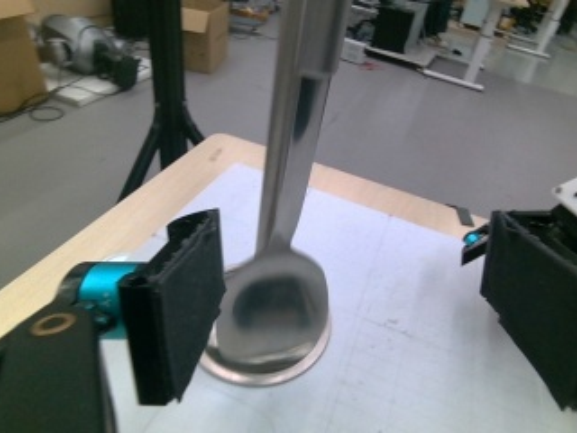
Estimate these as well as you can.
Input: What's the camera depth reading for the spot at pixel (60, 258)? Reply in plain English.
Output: Measured from the camera, the spot at pixel (60, 258) is 1.5 feet away.
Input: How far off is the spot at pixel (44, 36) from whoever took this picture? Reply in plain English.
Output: The camera is separated from the spot at pixel (44, 36) by 6.8 feet.
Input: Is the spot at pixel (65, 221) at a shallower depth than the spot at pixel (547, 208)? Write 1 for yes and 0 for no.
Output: 1
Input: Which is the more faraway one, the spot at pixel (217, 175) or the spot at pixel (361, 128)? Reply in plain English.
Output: Seen from the camera, of the spot at pixel (217, 175) and the spot at pixel (361, 128) the further one is the spot at pixel (361, 128).
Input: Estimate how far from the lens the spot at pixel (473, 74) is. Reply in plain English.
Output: The spot at pixel (473, 74) has a depth from the camera of 10.4 feet.
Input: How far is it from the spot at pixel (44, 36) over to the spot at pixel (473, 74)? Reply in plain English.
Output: The vector from the spot at pixel (44, 36) to the spot at pixel (473, 74) has a length of 9.9 feet.
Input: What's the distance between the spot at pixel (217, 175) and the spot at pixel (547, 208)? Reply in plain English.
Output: The spot at pixel (547, 208) lies at a distance from the spot at pixel (217, 175) of about 6.1 feet.
